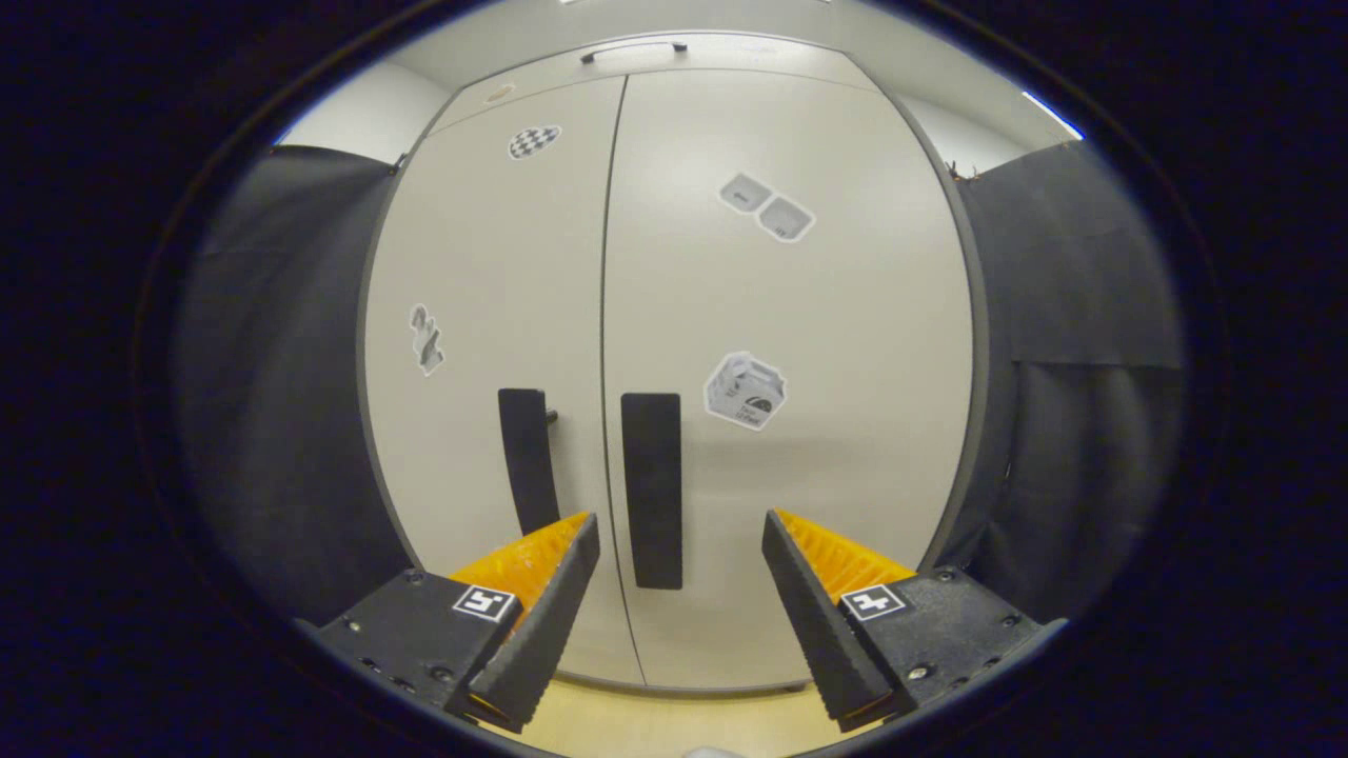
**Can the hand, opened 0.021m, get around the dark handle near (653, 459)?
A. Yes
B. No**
B

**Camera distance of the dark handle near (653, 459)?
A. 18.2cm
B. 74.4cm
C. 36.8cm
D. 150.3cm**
A

